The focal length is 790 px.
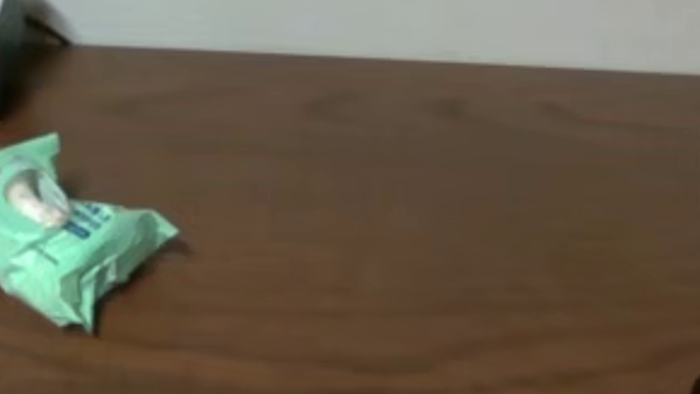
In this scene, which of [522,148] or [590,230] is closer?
[590,230]

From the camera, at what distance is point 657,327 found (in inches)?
14.66

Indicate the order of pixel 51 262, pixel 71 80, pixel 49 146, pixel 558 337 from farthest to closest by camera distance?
pixel 71 80 → pixel 49 146 → pixel 558 337 → pixel 51 262

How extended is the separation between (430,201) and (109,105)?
22.8 cm

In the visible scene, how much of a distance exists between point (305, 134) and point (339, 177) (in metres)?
0.05

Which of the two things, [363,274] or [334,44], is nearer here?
[363,274]

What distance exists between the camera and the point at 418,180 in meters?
0.46

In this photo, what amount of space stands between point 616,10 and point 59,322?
45.9 cm

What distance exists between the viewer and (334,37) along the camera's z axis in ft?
1.97

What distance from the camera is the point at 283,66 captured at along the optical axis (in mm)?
585

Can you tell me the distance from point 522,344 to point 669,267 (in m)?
0.11

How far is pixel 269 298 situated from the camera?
365 mm

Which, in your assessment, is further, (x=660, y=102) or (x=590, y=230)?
(x=660, y=102)

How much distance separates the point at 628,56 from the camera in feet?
2.02

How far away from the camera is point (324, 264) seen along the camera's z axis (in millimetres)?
390

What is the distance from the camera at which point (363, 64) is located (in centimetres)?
59.8

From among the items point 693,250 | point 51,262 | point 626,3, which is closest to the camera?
point 51,262

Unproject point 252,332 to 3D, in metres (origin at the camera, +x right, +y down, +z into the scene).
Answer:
(-0.044, 0.059, 0.346)

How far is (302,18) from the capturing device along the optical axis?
591 millimetres

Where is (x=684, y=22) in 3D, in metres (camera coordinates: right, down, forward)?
(0.245, -0.129, 0.602)

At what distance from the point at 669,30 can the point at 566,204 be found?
0.23 meters

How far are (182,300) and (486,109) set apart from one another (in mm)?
277

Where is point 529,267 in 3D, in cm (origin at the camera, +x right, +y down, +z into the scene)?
(8.8, 3.4, 40.3)
